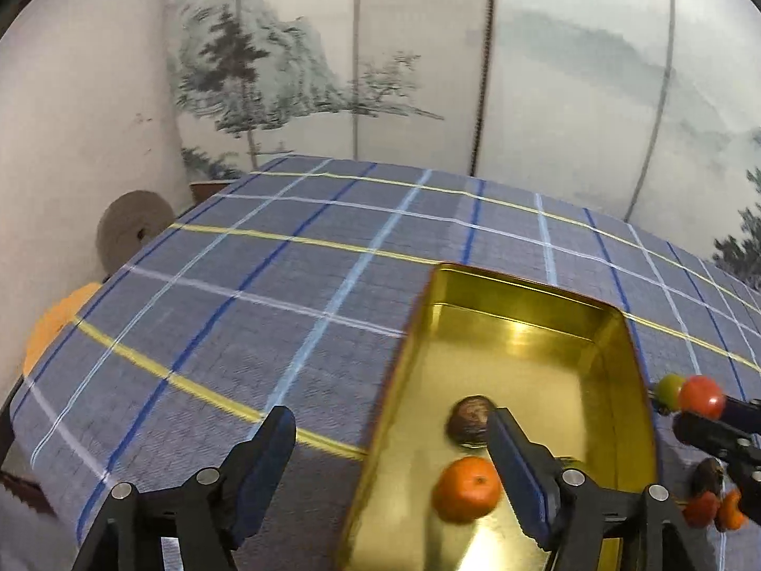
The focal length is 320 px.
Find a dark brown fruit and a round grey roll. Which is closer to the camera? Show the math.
Dark brown fruit: pixel (469, 416), depth ≈ 19.1 cm
Round grey roll: pixel (133, 227), depth ≈ 110.4 cm
Depths: 19.1 < 110.4
Answer: dark brown fruit
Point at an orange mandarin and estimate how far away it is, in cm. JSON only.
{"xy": [466, 489], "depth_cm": 15.2}
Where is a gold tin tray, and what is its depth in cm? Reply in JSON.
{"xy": [623, 359], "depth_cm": 20.9}
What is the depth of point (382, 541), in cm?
15.6
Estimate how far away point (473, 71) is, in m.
0.63
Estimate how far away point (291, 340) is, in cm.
25.9
